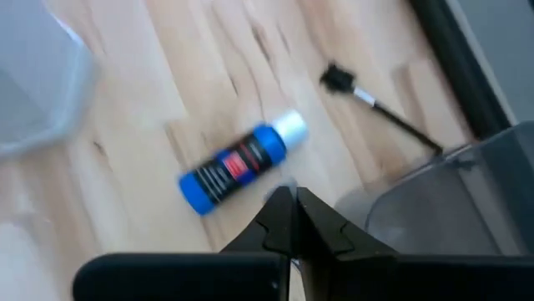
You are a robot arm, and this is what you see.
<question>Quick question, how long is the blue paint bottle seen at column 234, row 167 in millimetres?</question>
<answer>99</answer>
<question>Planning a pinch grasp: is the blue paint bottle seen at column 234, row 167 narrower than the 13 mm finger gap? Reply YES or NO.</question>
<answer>NO.</answer>
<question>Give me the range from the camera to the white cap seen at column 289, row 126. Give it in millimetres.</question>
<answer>198</answer>
